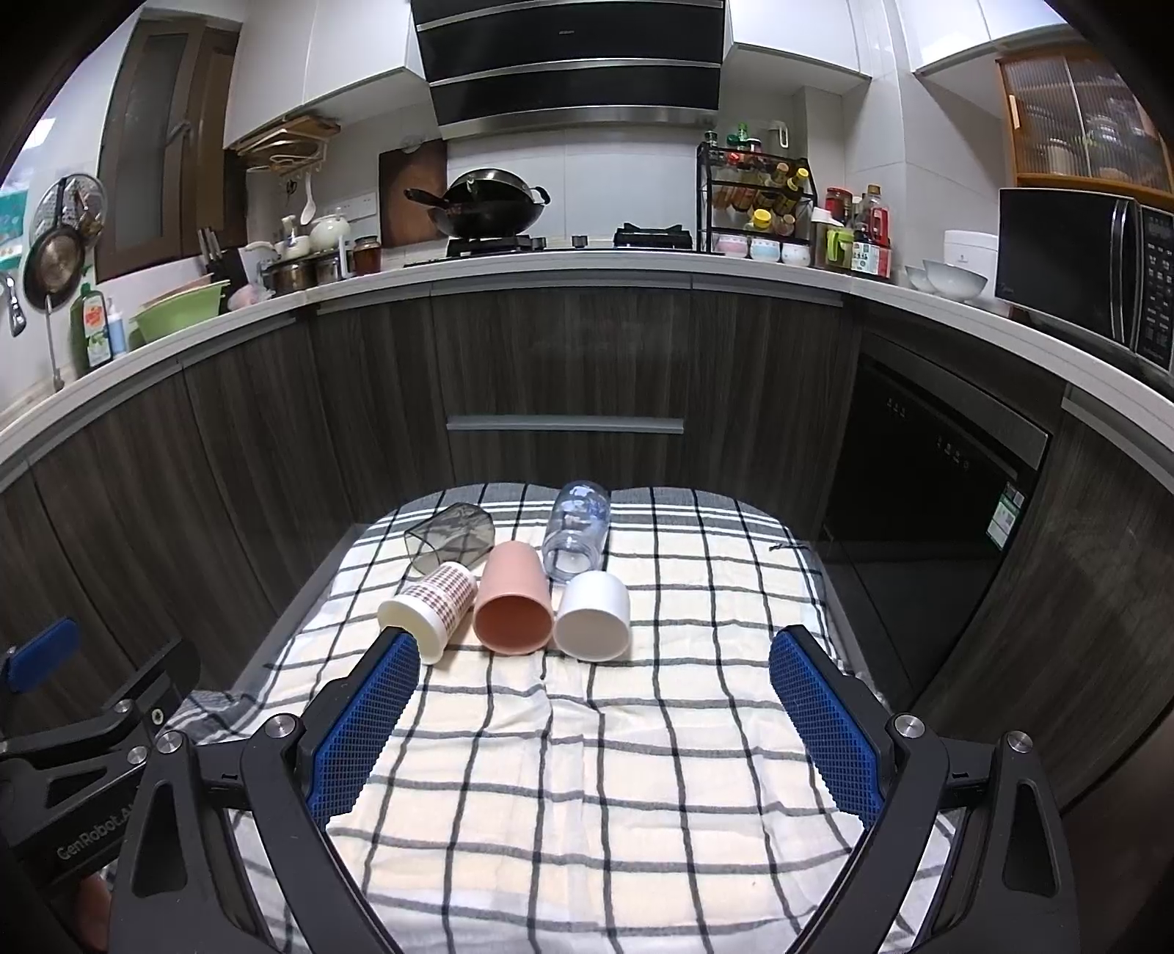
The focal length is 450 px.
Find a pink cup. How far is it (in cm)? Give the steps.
Position in the image: (511, 610)
Edge pixels: (476, 597), (549, 597)
Apparent size = 549 − 476 = 73 px
True size ≈ 6.5 cm
Distance from the camera = focal length × true size / apparent size = 450 × 6.5 / 73 = 40.1 cm
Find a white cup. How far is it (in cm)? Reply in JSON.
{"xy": [593, 624], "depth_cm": 38.2}
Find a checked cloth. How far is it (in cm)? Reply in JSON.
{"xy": [646, 800], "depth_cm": 28.1}
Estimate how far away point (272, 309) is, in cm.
80.5
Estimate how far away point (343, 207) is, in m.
1.251
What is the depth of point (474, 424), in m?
1.105
